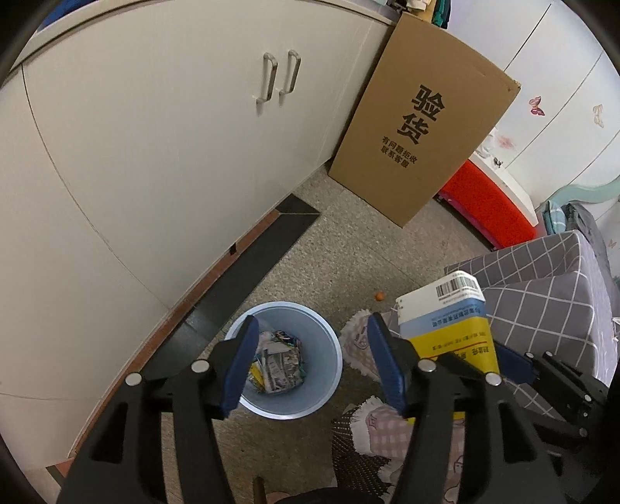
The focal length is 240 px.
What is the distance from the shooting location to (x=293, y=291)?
79.4 cm

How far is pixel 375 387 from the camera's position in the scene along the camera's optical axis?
71.1cm

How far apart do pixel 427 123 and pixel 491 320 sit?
0.72 m

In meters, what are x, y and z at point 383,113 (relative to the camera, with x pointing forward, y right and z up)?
(0.726, 0.262, 0.528)

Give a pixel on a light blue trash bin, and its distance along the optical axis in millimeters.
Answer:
(333, 349), 481 millimeters

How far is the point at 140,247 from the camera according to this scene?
34.1cm

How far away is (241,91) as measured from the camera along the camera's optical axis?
31.1cm

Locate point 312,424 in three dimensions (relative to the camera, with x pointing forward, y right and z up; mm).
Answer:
(609, 4, -513)

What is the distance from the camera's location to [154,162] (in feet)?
0.86

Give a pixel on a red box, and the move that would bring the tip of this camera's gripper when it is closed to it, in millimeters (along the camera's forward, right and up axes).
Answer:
(488, 206), offset (880, 964, 319)

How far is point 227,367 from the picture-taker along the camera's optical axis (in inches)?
2.99

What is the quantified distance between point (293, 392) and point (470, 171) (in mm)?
1237

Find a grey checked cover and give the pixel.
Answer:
(543, 295)

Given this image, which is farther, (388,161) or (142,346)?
(388,161)

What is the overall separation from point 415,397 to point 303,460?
75.7 centimetres

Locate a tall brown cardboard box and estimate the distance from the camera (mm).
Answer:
[422, 128], 684 mm

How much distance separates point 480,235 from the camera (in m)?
1.24

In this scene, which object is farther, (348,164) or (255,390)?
(348,164)

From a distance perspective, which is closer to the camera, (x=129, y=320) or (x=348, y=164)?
(x=129, y=320)

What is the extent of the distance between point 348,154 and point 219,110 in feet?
2.42

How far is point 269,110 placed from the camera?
1.369 feet
